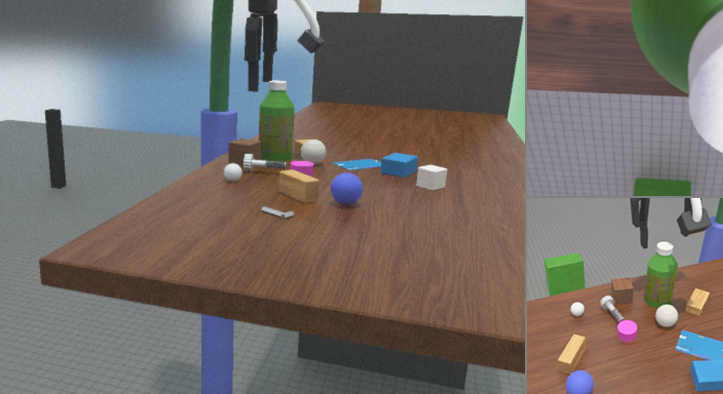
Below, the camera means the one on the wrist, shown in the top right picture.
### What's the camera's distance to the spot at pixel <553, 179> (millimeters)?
1686 millimeters.

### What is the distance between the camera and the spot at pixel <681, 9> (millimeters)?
84 millimeters.

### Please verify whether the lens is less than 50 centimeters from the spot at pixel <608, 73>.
Yep.

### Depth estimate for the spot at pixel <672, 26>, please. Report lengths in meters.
0.087 meters.

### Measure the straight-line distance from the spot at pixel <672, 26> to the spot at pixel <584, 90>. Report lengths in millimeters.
155 millimeters.

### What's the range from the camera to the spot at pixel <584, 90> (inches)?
9.4 inches.

